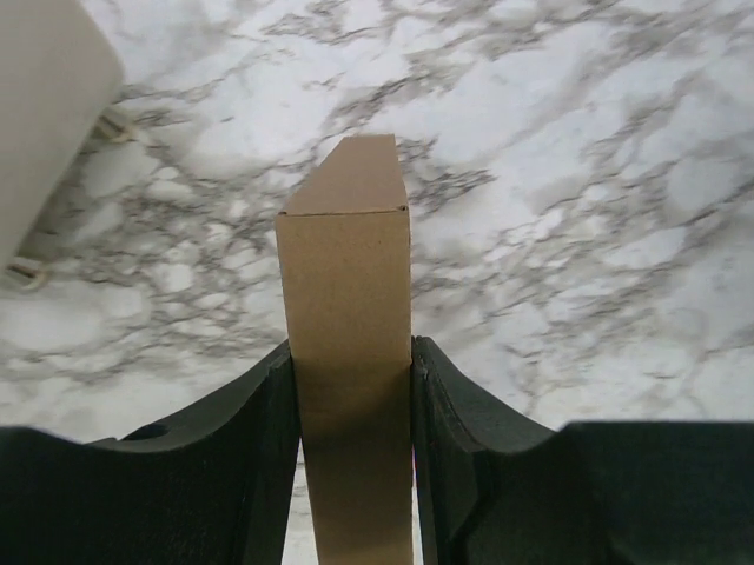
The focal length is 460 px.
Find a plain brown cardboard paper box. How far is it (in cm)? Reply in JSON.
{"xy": [344, 238], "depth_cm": 10.9}
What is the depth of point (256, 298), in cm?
34.8
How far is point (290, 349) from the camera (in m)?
0.123
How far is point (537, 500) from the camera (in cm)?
4.1
